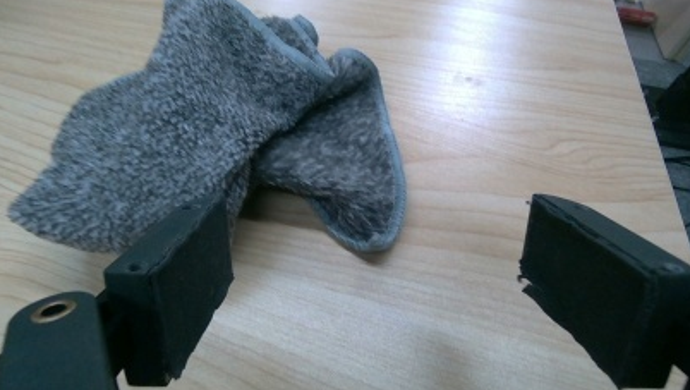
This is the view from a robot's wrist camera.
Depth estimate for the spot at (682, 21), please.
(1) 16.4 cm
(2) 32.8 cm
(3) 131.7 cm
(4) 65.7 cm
(3) 131.7 cm
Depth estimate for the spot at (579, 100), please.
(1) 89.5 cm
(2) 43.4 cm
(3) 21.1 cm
(3) 21.1 cm
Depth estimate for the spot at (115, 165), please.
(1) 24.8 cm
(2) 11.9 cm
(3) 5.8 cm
(2) 11.9 cm
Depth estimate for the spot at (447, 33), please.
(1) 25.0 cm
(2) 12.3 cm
(1) 25.0 cm
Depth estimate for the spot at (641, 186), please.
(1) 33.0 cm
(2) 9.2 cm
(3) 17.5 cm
(3) 17.5 cm
